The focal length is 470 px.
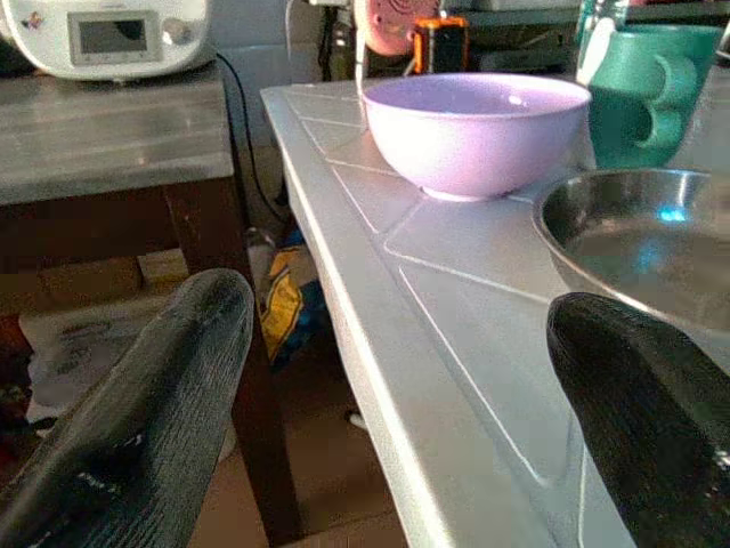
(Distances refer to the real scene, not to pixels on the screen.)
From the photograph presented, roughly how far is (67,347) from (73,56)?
50.5 cm

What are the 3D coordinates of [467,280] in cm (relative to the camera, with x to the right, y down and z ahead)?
(4.6, 0.4, 22.2)

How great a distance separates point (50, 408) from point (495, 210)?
0.802m

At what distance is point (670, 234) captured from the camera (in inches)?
9.45

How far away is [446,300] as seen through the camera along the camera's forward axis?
20.7 cm

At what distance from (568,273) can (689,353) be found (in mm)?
126

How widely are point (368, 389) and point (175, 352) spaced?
121 millimetres

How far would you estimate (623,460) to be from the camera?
74mm

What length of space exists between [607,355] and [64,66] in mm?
784

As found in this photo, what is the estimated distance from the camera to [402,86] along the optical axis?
1.122 ft

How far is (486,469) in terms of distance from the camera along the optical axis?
13.3cm

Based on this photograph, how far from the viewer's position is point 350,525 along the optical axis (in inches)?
32.37

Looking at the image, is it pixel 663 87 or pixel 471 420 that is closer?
pixel 471 420

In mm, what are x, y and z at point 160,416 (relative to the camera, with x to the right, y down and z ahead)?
(-28, 19, 60)

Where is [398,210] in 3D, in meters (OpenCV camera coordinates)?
(0.018, -0.039, 0.295)

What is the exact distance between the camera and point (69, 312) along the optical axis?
89.3 centimetres

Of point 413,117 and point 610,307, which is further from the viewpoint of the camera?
point 413,117

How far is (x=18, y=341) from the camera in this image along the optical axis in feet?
3.057

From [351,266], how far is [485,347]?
0.087 meters

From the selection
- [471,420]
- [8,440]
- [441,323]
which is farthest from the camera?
[8,440]

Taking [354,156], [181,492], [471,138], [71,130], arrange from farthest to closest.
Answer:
[71,130]
[354,156]
[471,138]
[181,492]

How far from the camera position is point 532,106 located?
336 mm
